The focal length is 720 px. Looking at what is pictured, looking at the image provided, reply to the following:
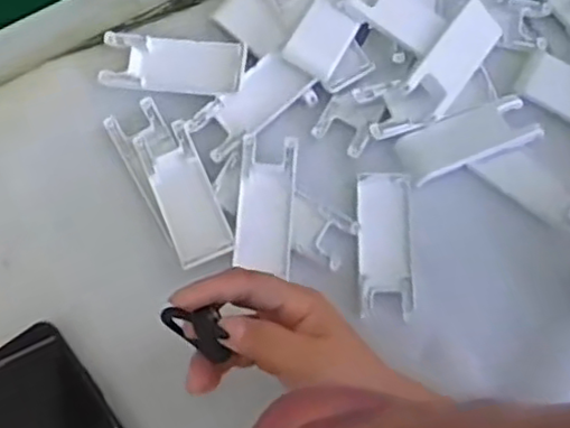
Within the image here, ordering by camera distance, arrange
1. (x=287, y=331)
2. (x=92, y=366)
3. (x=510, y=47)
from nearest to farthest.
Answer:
1. (x=287, y=331)
2. (x=92, y=366)
3. (x=510, y=47)

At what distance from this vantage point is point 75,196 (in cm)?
51.2

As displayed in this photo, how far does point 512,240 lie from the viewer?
51.0cm

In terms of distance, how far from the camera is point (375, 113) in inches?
20.45

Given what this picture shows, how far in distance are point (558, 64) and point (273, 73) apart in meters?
0.211

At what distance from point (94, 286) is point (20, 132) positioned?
0.122 metres

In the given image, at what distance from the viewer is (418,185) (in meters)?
0.514

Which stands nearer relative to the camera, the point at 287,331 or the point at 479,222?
the point at 287,331

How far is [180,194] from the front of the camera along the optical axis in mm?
502

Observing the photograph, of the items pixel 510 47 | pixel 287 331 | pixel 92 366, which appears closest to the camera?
pixel 287 331

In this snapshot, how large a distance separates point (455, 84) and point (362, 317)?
0.585ft

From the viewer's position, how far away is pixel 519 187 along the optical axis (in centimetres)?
51.1

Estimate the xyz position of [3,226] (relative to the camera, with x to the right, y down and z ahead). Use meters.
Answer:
(-0.195, 0.009, 0.506)

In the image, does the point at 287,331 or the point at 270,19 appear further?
the point at 270,19

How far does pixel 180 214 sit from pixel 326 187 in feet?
0.337

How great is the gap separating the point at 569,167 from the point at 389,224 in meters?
0.135

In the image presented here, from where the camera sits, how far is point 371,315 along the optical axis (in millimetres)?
488

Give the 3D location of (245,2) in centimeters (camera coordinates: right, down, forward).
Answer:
(-2.9, -15.6, 53.7)

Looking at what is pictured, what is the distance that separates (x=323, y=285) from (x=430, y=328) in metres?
0.079

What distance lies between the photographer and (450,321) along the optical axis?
19.52 inches

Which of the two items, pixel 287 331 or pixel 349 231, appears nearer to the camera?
pixel 287 331

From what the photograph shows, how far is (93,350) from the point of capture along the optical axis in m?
0.491

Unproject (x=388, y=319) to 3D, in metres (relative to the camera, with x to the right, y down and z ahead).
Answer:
(0.070, 0.072, 0.489)
